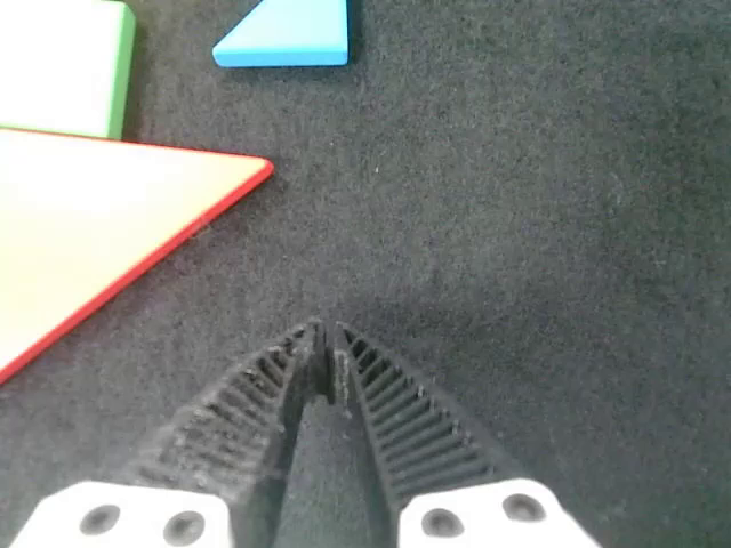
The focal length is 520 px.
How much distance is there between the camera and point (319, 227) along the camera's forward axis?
0.465ft

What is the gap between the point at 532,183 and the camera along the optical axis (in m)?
0.14

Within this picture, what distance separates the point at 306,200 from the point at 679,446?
0.12 meters

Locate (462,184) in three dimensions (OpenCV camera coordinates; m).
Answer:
(0.028, -0.022, 0.141)

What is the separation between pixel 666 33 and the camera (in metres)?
0.14

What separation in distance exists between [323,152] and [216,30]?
4.5 cm

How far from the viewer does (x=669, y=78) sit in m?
0.14

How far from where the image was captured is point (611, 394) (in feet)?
0.46

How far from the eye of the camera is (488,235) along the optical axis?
0.458 ft

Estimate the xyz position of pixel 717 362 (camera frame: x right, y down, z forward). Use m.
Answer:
(0.097, 0.026, 0.140)

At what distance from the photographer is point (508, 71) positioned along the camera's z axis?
5.65 inches

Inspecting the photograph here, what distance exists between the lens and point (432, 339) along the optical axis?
143 mm

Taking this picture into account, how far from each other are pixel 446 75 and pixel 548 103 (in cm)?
2.9

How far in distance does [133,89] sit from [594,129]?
0.13 metres

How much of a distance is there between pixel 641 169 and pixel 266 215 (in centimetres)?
10.3

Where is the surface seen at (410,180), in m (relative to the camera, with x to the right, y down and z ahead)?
(0.014, -0.024, 0.142)

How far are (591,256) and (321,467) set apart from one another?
92mm

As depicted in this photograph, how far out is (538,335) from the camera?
14.0 centimetres
